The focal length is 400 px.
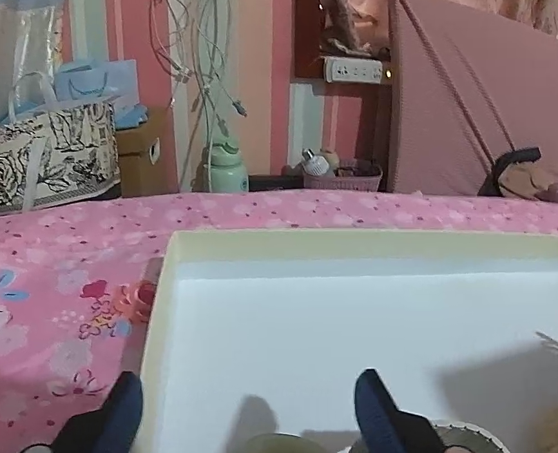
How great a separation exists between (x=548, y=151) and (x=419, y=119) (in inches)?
19.18

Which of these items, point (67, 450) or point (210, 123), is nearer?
point (67, 450)

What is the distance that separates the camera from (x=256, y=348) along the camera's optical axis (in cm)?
19.3

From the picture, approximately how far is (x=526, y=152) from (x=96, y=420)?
46.27 inches

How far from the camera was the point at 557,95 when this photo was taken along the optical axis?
953 millimetres

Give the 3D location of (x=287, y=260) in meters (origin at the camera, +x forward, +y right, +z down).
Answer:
(0.239, 0.005, 0.020)

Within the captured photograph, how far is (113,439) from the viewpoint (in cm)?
7.7

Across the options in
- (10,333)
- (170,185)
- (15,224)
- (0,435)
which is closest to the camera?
(0,435)

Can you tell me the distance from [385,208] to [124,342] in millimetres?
229

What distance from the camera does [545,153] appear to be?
993 millimetres

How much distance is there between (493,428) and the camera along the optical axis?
0.497 ft

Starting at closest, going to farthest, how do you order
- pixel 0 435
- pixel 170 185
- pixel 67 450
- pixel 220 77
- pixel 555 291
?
pixel 67 450 < pixel 0 435 < pixel 555 291 < pixel 220 77 < pixel 170 185

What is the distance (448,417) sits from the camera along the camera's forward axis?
0.520ft

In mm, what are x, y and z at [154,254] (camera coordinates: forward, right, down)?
(259, -83, 18)

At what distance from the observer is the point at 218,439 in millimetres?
146

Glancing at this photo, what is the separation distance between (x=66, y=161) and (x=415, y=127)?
2.468ft

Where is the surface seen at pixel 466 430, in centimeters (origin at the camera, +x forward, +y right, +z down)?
(11.9, 7.0, 7.1)

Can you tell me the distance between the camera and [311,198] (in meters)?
0.34

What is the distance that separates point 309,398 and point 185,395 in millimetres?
56

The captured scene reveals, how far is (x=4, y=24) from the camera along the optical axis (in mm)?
528

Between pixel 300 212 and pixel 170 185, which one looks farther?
pixel 170 185

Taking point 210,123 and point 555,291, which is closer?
point 555,291

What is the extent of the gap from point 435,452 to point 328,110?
997 mm
